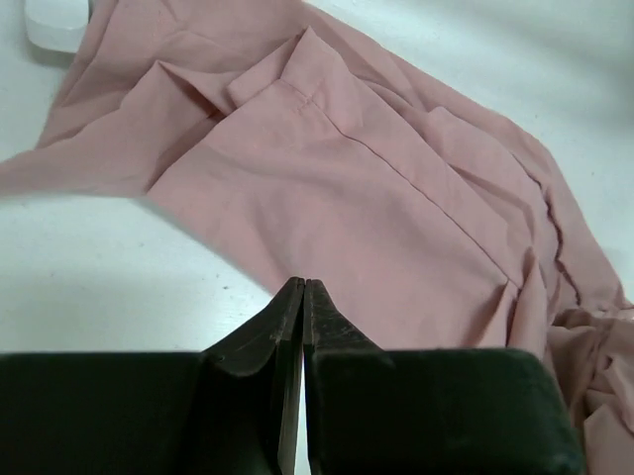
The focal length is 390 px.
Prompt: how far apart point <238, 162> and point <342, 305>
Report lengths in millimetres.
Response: 123 millimetres.

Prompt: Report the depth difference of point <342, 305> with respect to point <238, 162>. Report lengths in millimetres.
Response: 39 millimetres.

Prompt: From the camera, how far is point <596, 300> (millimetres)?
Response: 433 millimetres.

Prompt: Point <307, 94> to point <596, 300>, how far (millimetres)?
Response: 401 millimetres.

